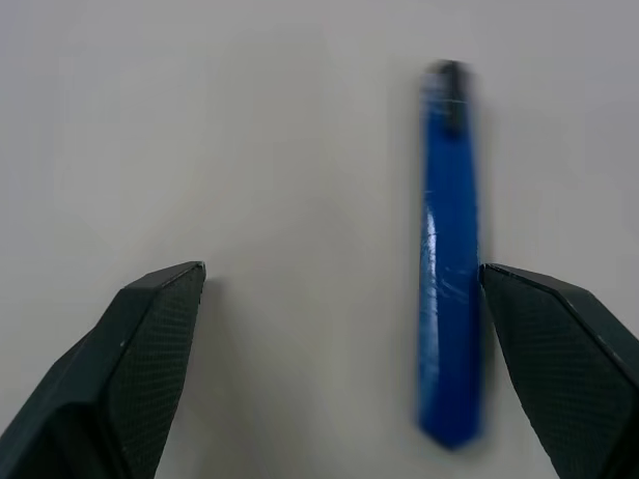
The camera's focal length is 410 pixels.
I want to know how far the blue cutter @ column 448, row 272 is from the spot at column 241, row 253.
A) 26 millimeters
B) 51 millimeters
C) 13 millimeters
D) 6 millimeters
B

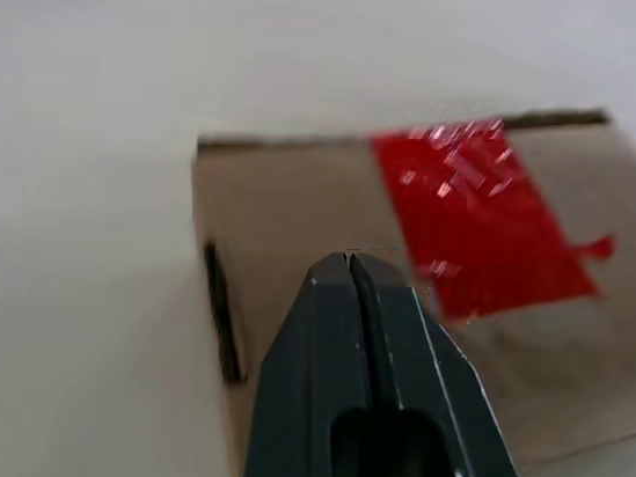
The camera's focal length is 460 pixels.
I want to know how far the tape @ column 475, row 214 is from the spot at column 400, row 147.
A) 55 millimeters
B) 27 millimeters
B

